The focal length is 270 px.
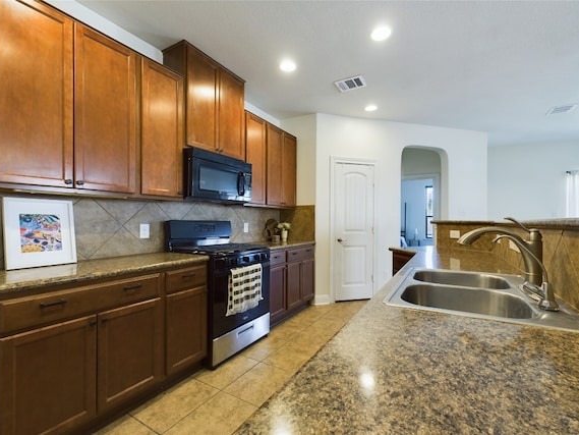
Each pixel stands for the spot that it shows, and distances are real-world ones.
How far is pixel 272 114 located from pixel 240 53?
141 cm

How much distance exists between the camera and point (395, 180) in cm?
398

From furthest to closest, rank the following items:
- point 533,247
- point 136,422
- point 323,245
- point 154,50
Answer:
point 323,245 → point 154,50 → point 136,422 → point 533,247

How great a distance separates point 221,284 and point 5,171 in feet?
4.53

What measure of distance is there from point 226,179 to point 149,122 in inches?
30.7

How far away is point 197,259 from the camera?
2.04 metres

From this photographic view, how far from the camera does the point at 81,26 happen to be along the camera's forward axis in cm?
169

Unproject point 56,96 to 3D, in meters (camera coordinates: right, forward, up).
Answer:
(-1.30, 1.57, 0.68)

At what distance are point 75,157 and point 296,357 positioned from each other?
7.04 ft

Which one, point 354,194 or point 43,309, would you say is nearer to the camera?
point 43,309

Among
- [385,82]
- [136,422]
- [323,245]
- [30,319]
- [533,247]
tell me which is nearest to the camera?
[533,247]

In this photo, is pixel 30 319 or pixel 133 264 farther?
pixel 133 264

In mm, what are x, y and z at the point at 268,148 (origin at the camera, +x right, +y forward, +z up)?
(-255, 3328, 854)

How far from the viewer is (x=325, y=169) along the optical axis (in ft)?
12.2

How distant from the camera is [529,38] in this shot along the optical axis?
6.85ft

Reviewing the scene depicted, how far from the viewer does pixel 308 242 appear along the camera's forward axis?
3.48 meters

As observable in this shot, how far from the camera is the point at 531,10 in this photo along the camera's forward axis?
5.93 feet

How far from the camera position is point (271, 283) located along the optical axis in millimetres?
2863

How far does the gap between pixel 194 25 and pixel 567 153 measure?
645 centimetres

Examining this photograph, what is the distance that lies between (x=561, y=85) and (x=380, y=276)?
3.04 meters

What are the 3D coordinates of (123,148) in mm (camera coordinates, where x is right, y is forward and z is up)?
(-1118, 1874, 469)

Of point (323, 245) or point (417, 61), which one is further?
point (323, 245)

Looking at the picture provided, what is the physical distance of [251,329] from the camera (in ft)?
8.12
